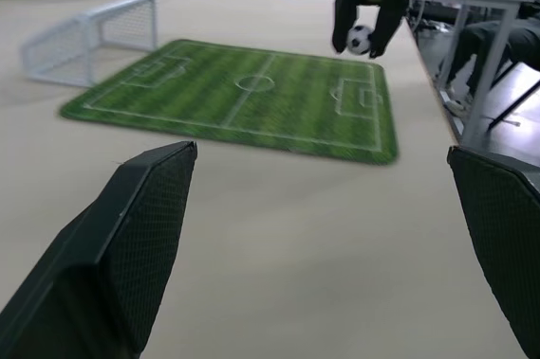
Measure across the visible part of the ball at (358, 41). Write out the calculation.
Actual size ~ 2.7 cm
Opposite edges: (357, 55), (360, 25)
Size in the image = sqrt((360 - 357)**2 + (55 - 25)**2) = 30 px
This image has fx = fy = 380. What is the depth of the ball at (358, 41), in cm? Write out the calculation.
Distance from the camera = focal length * actual size / size in the image = 380 * 2.7 / 30 = 34.2 cm
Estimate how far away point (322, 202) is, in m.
0.20
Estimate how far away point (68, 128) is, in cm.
24.2
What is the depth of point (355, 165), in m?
0.23
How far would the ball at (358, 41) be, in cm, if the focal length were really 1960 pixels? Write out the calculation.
Distance from the camera = focal length * actual size / size in the image = 1960 * 2.7 / 30 = 176.4 cm
